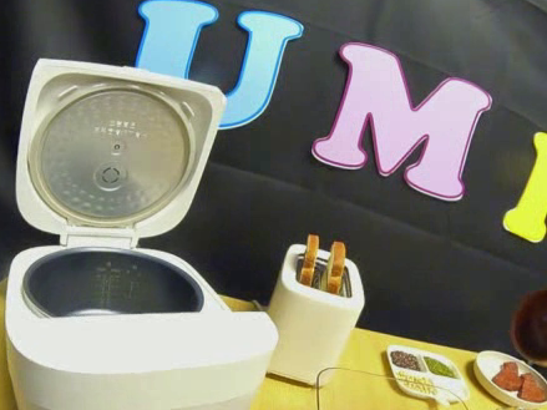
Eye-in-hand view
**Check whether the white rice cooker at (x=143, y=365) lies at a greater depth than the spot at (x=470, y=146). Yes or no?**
no

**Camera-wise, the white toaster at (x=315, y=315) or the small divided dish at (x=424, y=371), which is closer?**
Of the white toaster at (x=315, y=315) and the small divided dish at (x=424, y=371), the lower depth value goes to the white toaster.

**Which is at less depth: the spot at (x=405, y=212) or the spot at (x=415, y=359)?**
Weighing the spot at (x=405, y=212) against the spot at (x=415, y=359) for camera distance, the nearer is the spot at (x=415, y=359).

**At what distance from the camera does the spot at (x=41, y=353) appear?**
Relative to the camera, the spot at (x=41, y=353) sits at a depth of 22.1 cm.

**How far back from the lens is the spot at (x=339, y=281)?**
The estimated depth of the spot at (x=339, y=281) from the camera is 54.8 cm.

